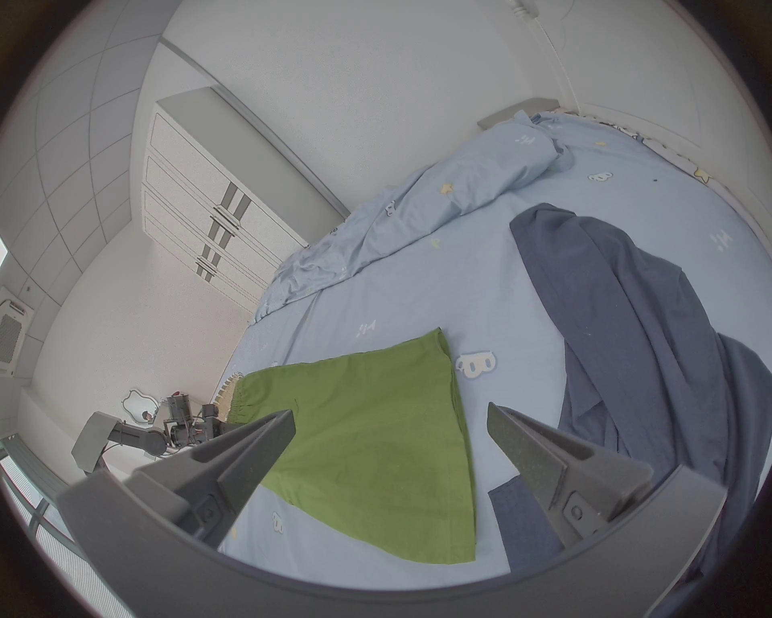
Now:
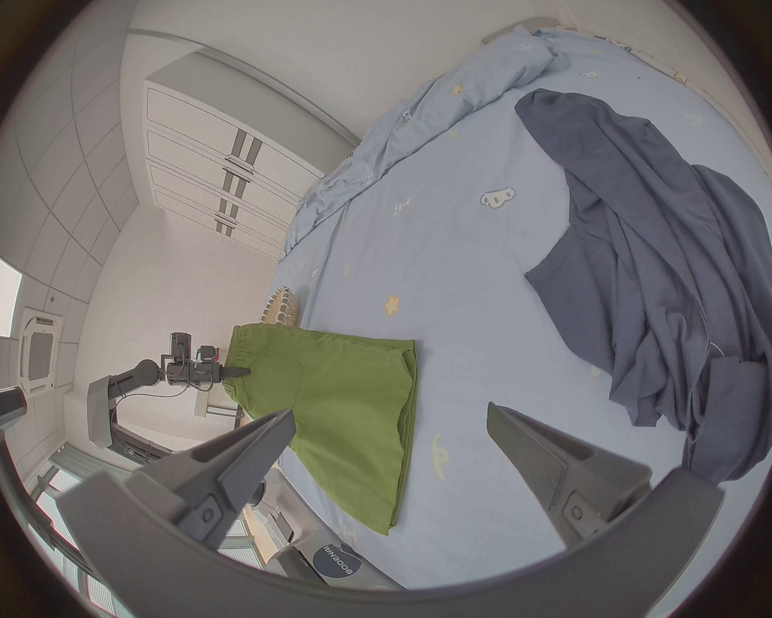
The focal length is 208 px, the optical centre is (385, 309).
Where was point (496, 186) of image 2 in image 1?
[475, 345]
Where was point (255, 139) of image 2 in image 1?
[244, 196]
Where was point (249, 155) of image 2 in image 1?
[237, 210]
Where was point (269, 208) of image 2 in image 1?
[250, 265]
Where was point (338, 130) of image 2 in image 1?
[329, 198]
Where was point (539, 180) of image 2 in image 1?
[529, 349]
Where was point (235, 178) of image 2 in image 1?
[221, 228]
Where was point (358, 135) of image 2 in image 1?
[347, 207]
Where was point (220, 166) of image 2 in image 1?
[208, 214]
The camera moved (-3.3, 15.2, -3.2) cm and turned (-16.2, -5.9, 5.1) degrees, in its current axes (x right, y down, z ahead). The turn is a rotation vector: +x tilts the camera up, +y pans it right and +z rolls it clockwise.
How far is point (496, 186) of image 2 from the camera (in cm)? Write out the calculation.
Same point in image 1: (475, 345)
Lens distortion: too large to triangulate
Estimated depth ≈ 26.9 cm
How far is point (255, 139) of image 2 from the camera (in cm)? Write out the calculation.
Same point in image 1: (244, 196)
Lens distortion: too large to triangulate
Estimated depth ≈ 93.1 cm
